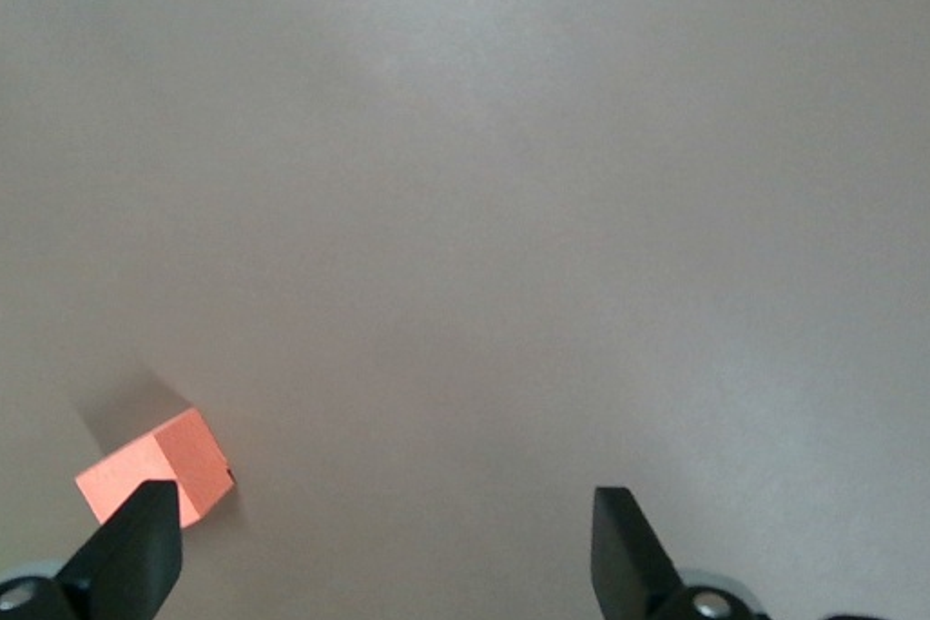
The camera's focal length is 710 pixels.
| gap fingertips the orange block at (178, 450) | 32.6 centimetres |
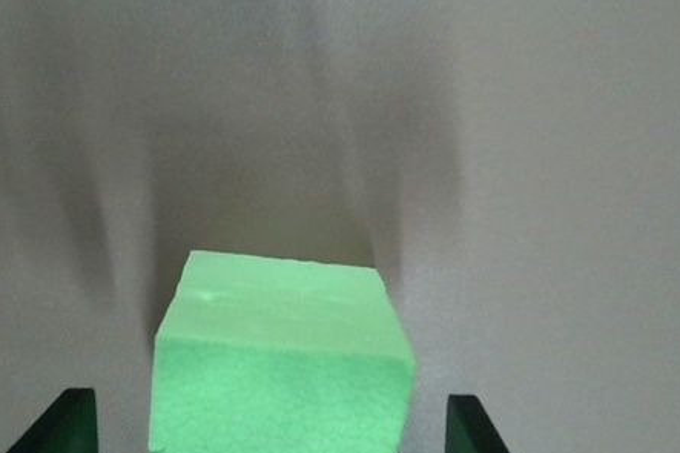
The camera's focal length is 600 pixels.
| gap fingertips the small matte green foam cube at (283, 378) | 3.6 centimetres |
